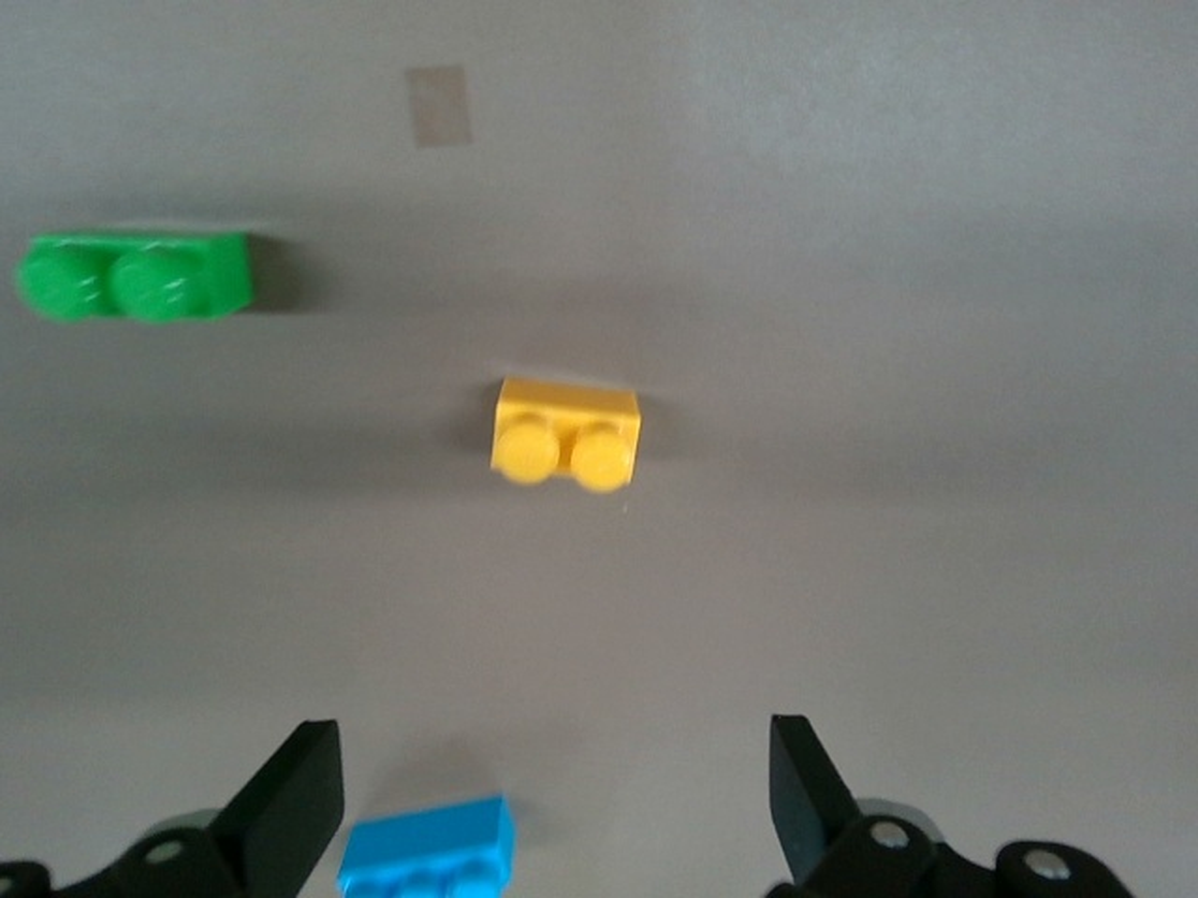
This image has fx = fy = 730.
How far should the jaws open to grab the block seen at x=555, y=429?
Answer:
6.2 cm
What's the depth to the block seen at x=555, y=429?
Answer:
31.4 cm
